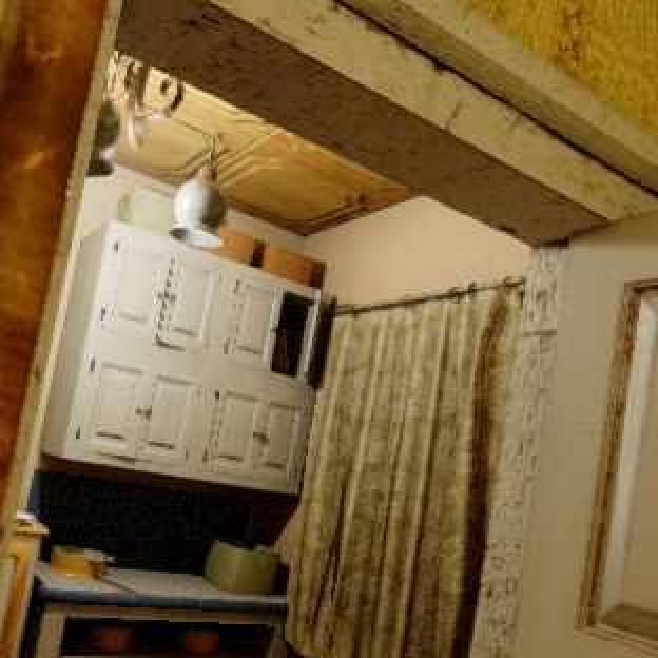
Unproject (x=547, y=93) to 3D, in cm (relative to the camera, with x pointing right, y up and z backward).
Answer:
(39, 42, -135)

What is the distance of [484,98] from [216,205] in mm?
1381

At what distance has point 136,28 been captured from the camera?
108 centimetres

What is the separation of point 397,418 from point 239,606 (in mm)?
1182

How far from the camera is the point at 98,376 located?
9.76ft

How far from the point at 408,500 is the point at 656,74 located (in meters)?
1.78

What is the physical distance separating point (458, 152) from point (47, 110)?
3.28 feet

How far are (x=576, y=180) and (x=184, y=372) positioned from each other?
221 centimetres

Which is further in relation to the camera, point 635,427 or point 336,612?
point 336,612

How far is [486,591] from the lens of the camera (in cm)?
153

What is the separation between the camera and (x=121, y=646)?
2.90 meters

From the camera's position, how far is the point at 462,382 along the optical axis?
108 inches

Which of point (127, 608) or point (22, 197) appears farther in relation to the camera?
point (127, 608)

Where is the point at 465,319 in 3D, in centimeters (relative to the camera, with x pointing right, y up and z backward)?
(53, 2, -285)

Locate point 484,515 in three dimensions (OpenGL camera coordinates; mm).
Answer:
(555, -696, -2493)

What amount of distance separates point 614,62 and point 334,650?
2.42 metres

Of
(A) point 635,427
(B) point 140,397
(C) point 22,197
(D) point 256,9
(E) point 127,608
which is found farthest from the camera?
(B) point 140,397

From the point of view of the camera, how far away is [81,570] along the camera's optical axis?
9.69ft

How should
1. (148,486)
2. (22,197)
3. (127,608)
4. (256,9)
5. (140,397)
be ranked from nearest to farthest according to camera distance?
(22,197) < (256,9) < (127,608) < (140,397) < (148,486)

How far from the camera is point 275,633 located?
3241 millimetres

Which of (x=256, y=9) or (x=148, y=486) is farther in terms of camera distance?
(x=148, y=486)

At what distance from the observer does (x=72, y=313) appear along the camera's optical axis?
329 cm

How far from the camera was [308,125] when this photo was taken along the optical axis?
51.1 inches
